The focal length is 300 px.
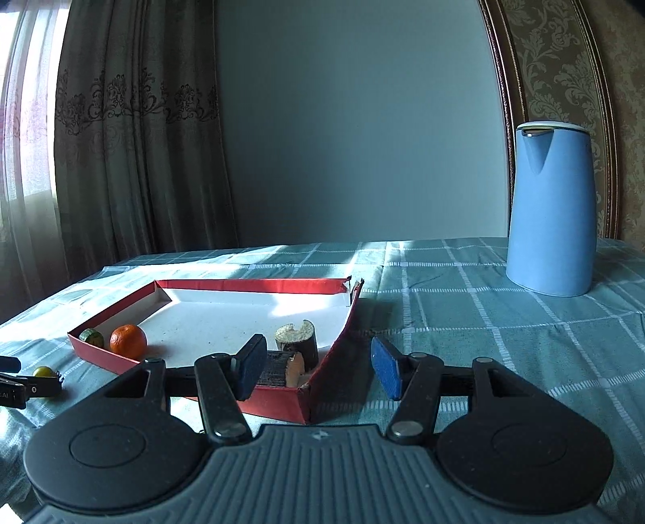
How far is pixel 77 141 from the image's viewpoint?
0.786 m

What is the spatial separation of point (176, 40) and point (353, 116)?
0.940m

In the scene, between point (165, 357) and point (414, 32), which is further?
point (414, 32)

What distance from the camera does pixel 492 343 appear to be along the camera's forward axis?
0.245 m

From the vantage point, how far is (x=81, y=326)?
0.958ft

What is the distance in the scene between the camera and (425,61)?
0.851 meters

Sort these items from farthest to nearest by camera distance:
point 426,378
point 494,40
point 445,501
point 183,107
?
point 183,107, point 494,40, point 426,378, point 445,501

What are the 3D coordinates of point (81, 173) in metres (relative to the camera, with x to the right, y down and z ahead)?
(-0.878, -0.352, 0.816)

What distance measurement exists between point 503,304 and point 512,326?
56mm

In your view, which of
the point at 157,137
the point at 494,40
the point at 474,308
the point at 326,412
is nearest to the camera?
the point at 326,412

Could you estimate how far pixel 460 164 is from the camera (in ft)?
3.018

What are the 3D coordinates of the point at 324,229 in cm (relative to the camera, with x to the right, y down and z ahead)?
(2.4, -16.0, 125.5)

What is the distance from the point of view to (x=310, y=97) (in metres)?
1.102

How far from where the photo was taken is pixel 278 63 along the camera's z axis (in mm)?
1108

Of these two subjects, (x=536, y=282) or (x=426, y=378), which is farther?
(x=536, y=282)

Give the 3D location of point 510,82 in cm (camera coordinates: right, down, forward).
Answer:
(58.2, -56.7, 65.0)

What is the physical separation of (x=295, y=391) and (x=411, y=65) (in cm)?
113.3

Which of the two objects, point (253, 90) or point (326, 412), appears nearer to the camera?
point (326, 412)

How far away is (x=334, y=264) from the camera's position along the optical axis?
531mm

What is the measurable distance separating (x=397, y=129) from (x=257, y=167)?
2.142 ft

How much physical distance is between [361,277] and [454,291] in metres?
0.144

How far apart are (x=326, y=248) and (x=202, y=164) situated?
3.167 ft

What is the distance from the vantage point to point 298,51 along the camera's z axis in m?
1.054
